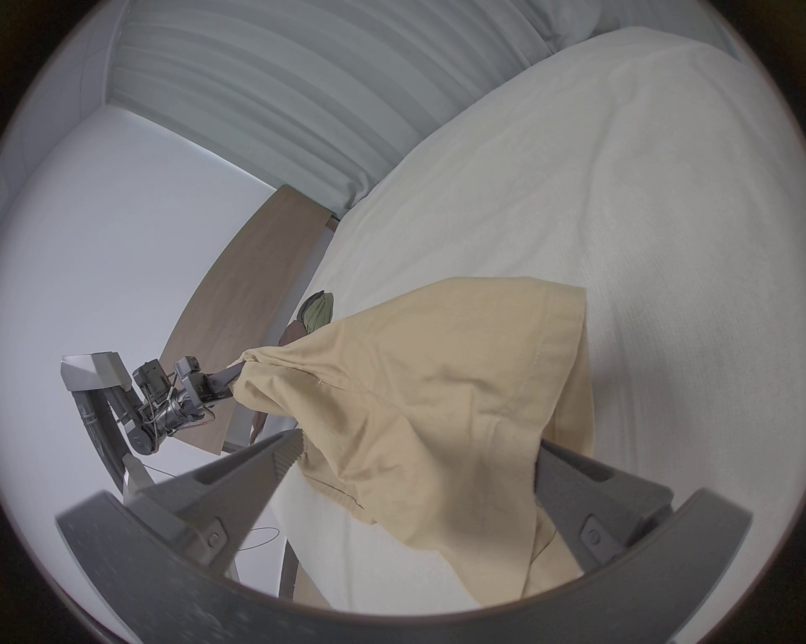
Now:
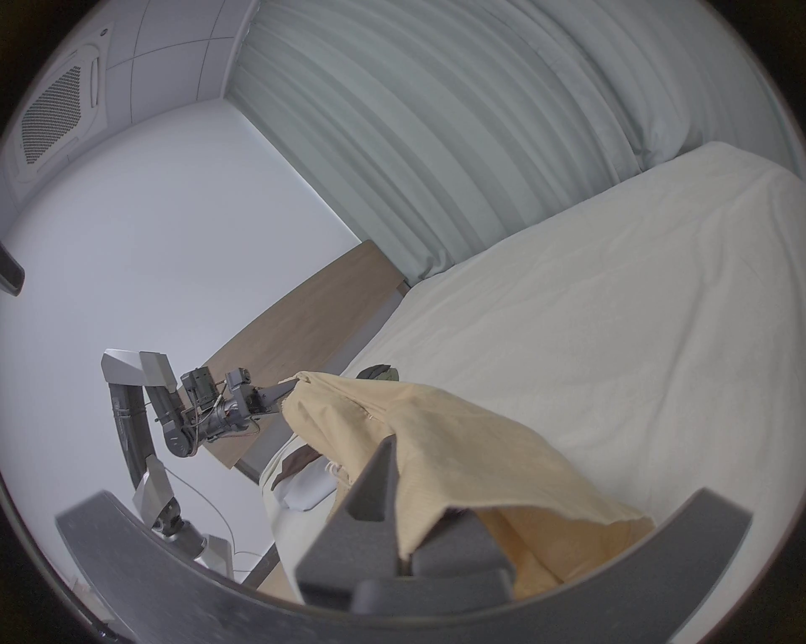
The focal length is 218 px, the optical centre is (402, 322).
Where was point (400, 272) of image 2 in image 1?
[324, 207]
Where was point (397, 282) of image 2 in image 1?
[324, 219]
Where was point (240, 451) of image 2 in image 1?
[221, 434]
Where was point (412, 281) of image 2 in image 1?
[339, 213]
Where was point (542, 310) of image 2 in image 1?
[450, 179]
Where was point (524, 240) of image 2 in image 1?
[438, 137]
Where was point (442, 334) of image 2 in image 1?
[365, 242]
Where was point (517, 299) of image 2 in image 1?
[429, 183]
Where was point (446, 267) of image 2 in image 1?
[370, 189]
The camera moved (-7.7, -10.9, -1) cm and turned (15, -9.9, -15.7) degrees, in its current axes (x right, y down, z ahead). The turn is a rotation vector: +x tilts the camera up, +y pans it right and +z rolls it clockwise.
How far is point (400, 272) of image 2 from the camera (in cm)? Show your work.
Match in image 1: (324, 207)
Lens distortion: too large to triangulate
Depth ~ 153.1 cm
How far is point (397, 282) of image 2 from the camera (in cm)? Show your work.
Match in image 1: (324, 219)
Lens distortion: too large to triangulate
Depth ~ 149.9 cm
